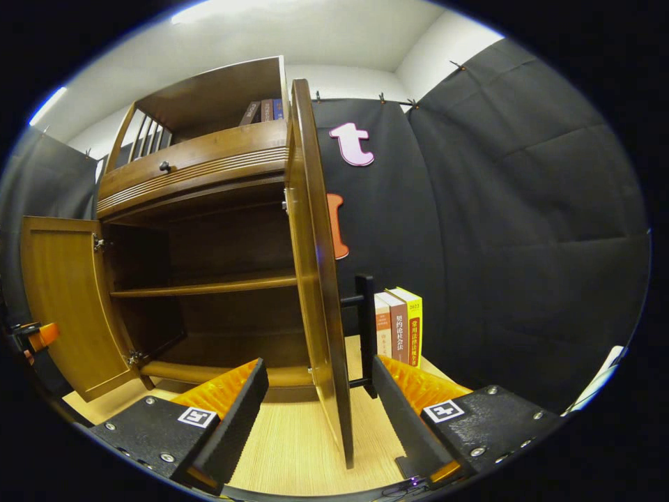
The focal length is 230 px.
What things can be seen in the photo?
A wooden cabinet, books, letter decorations, black curtains and a gripper
What's the as-the-crow-flies distance from the surface at column 470, row 252 to the black bookend near column 364, row 328? I need it in centimetres.
91.3 cm
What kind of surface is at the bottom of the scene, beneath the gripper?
A pale wood-grain surface
Of the surface at column 367, row 222 and the black bookend near column 364, row 328, which has the smaller depth?
the black bookend near column 364, row 328
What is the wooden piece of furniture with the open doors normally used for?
It is normally used for storing things on its shelves and behind its doors.
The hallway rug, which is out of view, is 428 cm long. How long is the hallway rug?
428 cm
how far away is the surface at column 283, row 413 from the camera in this shot
I need it in centimetres.
40.8 cm
